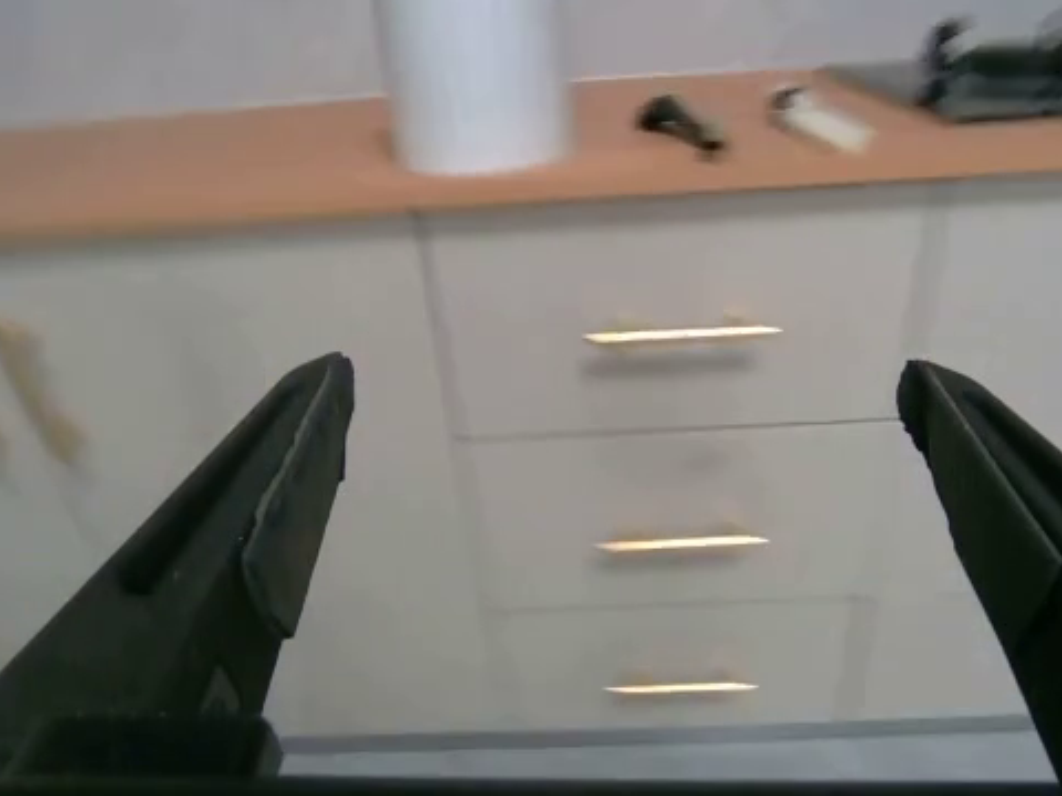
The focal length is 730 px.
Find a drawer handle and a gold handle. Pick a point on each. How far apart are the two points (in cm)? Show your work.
Drawer handle: pixel (711, 686), depth ≈ 85.6 cm
Gold handle: pixel (14, 341), depth ≈ 61.4 cm
Difference across the image ≈ 74.3 cm
Depth difference = 85.6 − 61.4 = 24.2 cm
Distance = √(difference across the image² + depth difference²) = √(74.3² + 24.2²) = 78.1 cm
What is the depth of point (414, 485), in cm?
70.5
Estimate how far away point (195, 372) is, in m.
0.64
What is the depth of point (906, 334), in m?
0.62
